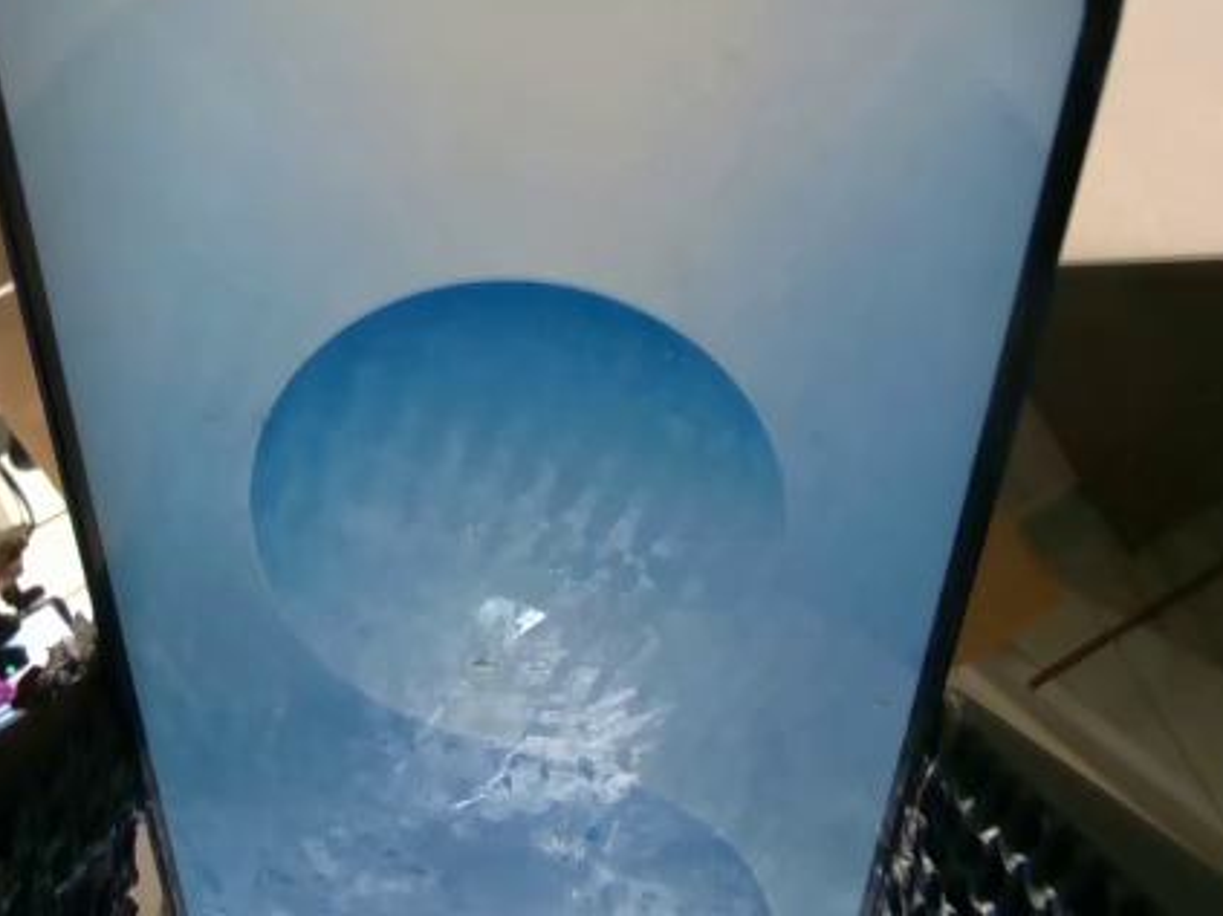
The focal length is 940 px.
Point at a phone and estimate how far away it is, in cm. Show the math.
Position in the image: (536, 183)
Edge pixels: (47, 395), (1019, 395)
Size in the image = 1019 - 47 = 972 px
Physical size ≈ 7.7 cm
Depth = focal length · physical size / size in the image = 940 · 7.7 / 972 = 7.4 cm
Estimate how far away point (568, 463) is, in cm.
7.6
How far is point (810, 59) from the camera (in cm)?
6.4
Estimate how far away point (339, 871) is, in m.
0.10
